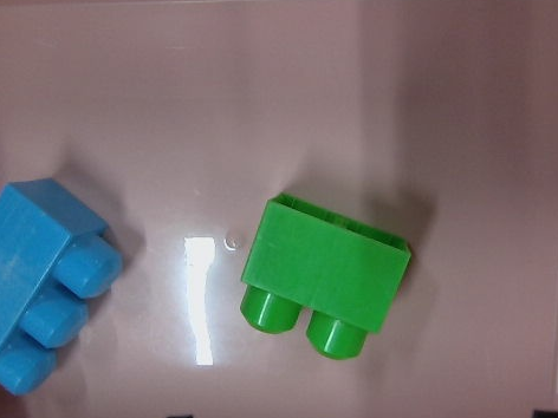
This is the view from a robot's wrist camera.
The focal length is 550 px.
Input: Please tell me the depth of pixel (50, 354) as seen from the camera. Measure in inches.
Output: 10.9
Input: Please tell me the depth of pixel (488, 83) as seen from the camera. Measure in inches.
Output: 9.3
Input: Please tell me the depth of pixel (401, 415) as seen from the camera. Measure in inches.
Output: 10.4
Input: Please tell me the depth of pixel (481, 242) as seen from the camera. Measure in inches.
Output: 9.6
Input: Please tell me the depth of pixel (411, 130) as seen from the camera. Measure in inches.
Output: 9.6
